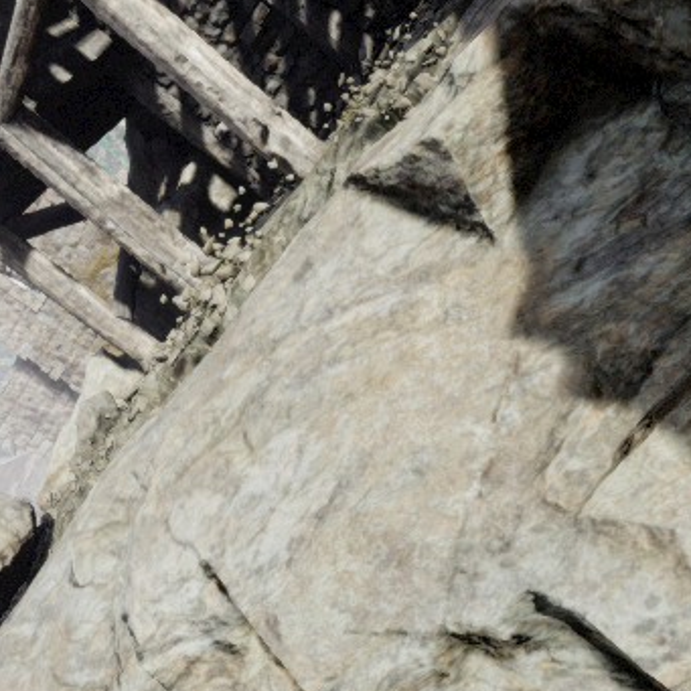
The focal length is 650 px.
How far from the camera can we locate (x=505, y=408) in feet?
9.96

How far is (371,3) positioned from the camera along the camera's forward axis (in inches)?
271

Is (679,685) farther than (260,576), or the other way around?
(260,576)

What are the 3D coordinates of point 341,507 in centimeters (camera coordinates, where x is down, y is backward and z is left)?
(81, -332, 4)

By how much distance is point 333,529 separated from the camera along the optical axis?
130 inches

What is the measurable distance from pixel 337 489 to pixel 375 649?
75 centimetres

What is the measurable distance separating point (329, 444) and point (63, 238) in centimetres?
1915

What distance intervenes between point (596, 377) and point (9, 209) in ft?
28.0

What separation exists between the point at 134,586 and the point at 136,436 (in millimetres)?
2141

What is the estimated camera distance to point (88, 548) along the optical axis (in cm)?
531

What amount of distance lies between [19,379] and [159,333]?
655 inches

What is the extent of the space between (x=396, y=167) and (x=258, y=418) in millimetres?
1727

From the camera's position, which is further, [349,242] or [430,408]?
[349,242]

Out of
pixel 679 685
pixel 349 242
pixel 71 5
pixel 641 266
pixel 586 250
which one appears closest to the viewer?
pixel 679 685

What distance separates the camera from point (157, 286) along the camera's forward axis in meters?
9.73

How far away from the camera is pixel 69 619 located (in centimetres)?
524

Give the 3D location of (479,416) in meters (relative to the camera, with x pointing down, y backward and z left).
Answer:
(0.32, -3.10, -0.60)

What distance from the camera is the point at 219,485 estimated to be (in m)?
4.06

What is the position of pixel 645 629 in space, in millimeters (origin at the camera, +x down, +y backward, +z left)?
(943, -2328, -991)

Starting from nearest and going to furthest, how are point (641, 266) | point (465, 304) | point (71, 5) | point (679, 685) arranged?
point (679, 685)
point (641, 266)
point (465, 304)
point (71, 5)

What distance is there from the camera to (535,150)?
11.5 ft

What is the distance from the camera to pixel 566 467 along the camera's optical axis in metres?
2.74

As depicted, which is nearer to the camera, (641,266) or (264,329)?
(641,266)
